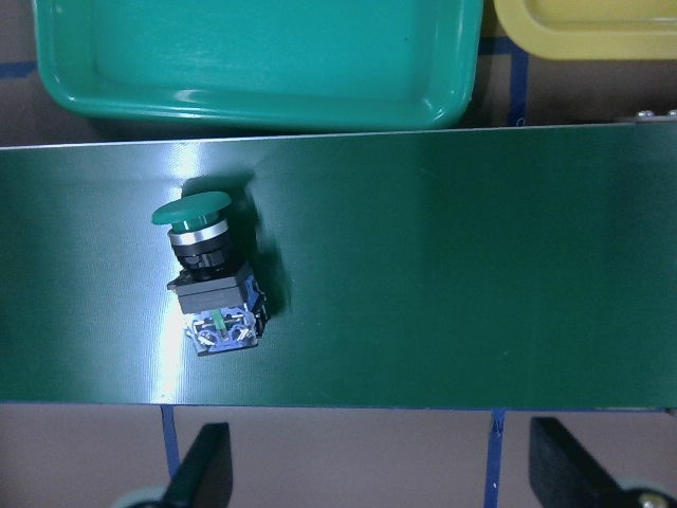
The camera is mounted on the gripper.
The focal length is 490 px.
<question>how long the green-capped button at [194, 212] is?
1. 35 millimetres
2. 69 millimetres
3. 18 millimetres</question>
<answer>1. 35 millimetres</answer>
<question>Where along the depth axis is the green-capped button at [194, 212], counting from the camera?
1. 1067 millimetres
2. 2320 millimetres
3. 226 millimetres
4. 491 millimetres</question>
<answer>3. 226 millimetres</answer>
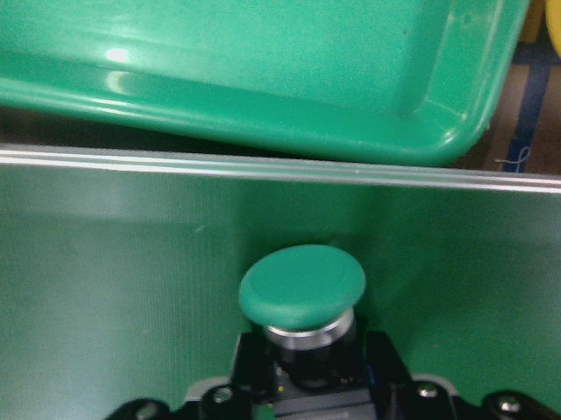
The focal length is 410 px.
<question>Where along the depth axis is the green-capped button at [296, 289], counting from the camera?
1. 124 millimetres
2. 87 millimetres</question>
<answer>1. 124 millimetres</answer>
